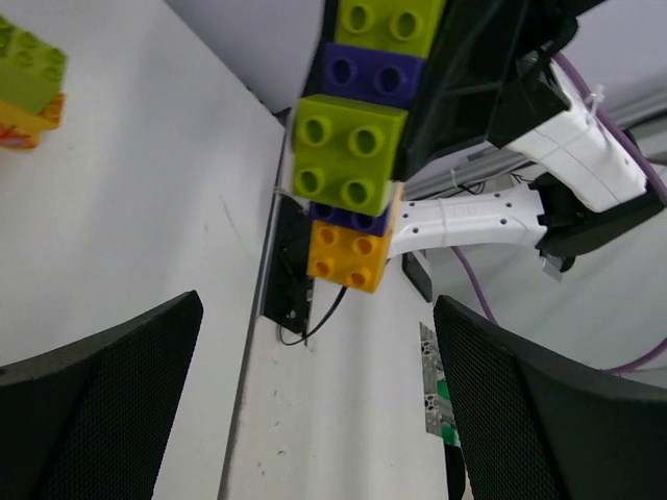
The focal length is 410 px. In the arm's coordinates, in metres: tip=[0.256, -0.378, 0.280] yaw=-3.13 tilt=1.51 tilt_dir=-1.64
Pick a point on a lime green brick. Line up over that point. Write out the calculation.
Lime green brick: pixel (346, 138)
Spot straight below the gripper: (18, 400)
Offset right in the picture ~ -0.034 m (as if seen from straight overhead; perspective puts the point's pixel right of the landing spot)
Offset up in the picture ~ 0.032 m
Picture right, in the arm's axes = (cos(yaw), sin(yaw)) = (cos(-3.13), sin(-3.13)) = (-1.000, -0.012)
Picture up, in the arm's axes = (-sin(yaw), cos(yaw)) = (0.012, -1.000)
Move = offset right * picture right + offset up * picture up = -0.034 * (-1.000, -0.012) + 0.032 * (0.012, -1.000) = (0.034, -0.032) m
Target = tip + move = (0.256, -0.378) + (0.034, -0.032) = (0.290, -0.410) m
Distance to move = sqrt(0.034**2 + (-0.032)**2) = 0.047 m
Lined up before the move (within 0.02 m)? 0.047 >= 0.02, so no
